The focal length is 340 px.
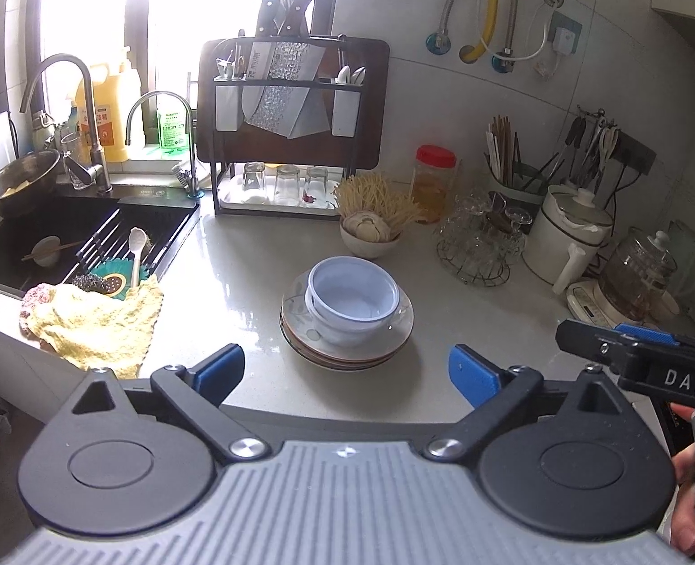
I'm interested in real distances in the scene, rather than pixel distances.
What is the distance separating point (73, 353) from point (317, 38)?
64.4cm

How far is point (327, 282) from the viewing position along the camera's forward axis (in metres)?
0.466

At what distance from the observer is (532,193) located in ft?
2.276

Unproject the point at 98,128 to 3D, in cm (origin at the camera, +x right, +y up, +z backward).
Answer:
(-66.8, 40.5, -64.6)

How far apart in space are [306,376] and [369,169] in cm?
47.4

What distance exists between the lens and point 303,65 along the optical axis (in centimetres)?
49.4

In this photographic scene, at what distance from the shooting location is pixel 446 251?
2.202 feet

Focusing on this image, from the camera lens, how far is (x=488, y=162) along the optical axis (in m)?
0.703

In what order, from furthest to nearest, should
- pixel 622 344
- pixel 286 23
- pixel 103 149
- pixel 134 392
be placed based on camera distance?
pixel 103 149 → pixel 286 23 → pixel 622 344 → pixel 134 392

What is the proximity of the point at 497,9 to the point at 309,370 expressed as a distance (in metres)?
0.755

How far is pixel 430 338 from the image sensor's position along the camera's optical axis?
0.510 metres

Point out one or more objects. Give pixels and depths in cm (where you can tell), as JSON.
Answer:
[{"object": "small bowl", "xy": [369, 244], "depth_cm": 56.9}, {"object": "counter", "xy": [241, 302], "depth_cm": 51.0}, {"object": "pale blue bowl", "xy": [352, 297], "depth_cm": 48.5}, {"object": "sink", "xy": [79, 239]}]

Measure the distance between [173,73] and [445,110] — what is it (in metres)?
0.724

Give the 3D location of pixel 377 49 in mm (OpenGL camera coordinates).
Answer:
(62, 481, -576)

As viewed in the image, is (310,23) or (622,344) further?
(310,23)

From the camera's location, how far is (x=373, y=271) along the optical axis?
1.554 feet

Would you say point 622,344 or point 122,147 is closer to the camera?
point 622,344

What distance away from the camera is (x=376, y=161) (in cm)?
70.7
